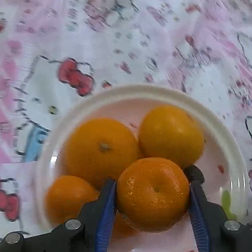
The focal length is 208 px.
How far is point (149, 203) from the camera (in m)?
0.099
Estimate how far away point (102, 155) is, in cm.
15.3
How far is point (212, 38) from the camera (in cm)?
29.2
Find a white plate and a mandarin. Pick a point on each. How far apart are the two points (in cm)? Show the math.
White plate: pixel (231, 153), depth: about 20.6 cm
Mandarin: pixel (153, 194), depth: about 10.1 cm
Offset in the image plane: about 8.4 cm
Depth offset = 20.6 - 10.1 = 10.5 cm
Total distance = sqrt(offset in the image plane^2 + depth offset^2) = sqrt(8.4^2 + 10.5^2) = 13.4 cm
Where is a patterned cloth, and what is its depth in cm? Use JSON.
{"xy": [150, 18], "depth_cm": 28.5}
